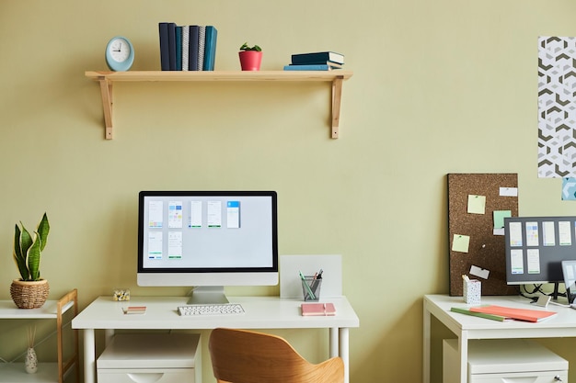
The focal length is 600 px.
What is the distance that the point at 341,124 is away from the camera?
297 cm

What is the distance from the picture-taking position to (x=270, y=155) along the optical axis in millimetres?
2959

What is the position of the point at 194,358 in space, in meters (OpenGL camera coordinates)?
(-0.39, -0.70, -2.50)

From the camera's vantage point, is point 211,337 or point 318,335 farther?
point 318,335

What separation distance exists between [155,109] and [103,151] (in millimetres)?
326

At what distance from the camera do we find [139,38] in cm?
291

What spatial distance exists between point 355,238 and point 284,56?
3.19 feet

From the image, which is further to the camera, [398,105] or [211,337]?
[398,105]

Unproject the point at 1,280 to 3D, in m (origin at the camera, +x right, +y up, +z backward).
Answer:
(-1.42, -0.44, -2.95)

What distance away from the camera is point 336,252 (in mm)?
2990

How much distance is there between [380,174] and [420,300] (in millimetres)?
673

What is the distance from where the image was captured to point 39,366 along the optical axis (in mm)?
2859

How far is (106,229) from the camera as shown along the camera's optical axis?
9.69 ft

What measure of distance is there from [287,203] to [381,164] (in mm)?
510

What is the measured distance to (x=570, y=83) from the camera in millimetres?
3051

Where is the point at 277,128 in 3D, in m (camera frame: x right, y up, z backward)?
(-0.05, 0.31, -2.96)

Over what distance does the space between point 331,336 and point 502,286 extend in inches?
36.8

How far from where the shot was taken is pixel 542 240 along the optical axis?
9.37ft

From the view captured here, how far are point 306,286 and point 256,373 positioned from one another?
787 mm

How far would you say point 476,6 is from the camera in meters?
2.99

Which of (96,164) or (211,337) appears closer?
(211,337)
